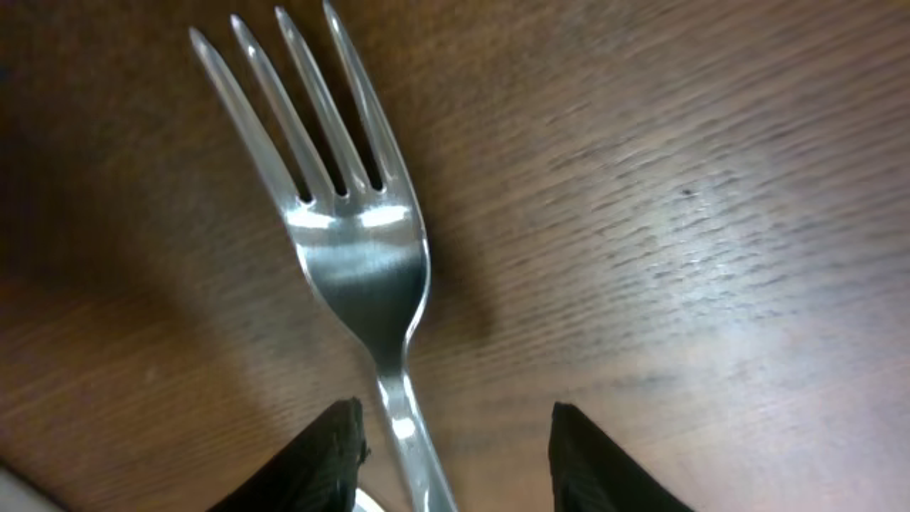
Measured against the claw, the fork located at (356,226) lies left.
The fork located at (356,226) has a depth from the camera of 93mm.
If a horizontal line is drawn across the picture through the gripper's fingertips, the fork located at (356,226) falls above it.
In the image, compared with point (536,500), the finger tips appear higher.
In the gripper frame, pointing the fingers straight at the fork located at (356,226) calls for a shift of 19mm left and 38mm up.
